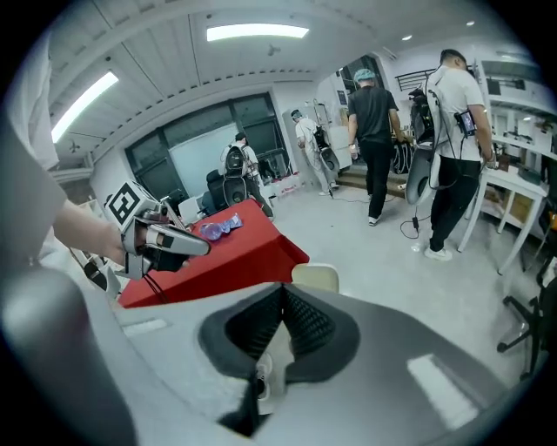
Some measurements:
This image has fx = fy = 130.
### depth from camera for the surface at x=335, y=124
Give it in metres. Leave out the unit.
2.586

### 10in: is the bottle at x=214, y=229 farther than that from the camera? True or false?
True

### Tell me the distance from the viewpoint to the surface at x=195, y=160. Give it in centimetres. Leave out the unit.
248.9

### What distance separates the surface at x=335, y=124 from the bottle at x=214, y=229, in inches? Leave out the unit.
135.8

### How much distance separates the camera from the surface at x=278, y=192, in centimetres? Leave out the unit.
288.8

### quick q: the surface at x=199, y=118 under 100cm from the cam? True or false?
False

